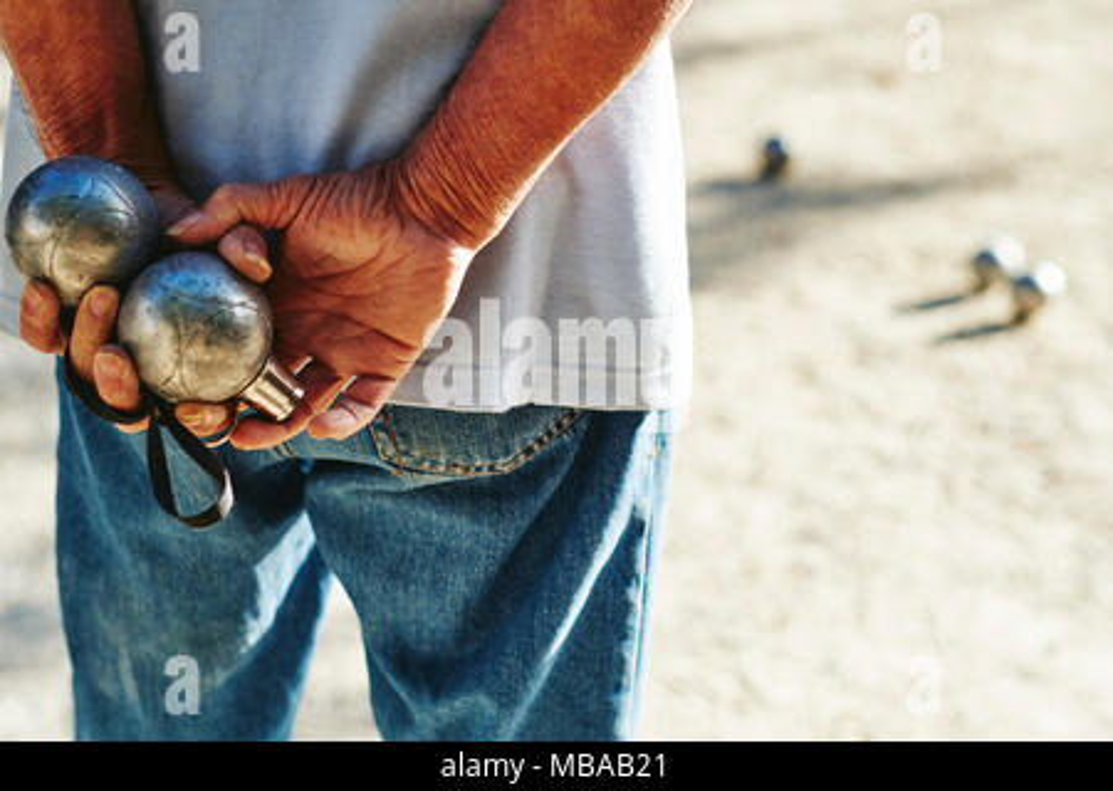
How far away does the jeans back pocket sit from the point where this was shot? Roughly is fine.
It's 101 cm away.
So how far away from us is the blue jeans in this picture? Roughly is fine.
107 cm, roughly.
